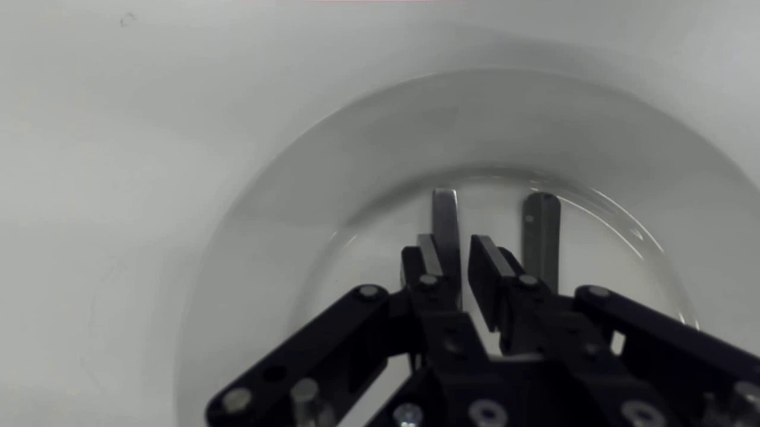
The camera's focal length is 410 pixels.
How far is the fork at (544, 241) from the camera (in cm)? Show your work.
Real span ~ 1.6 cm
Edge pixels: (522, 241), (559, 242)
Span in the image = sqrt((559 - 522)**2 + (242 - 241)**2) = 37 px
Distance = focal length * real span / span in the image = 410 * 1.6 / 37 = 17.7 cm
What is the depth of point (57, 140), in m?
0.196
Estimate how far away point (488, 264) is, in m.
0.140
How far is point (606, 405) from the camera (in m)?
0.069
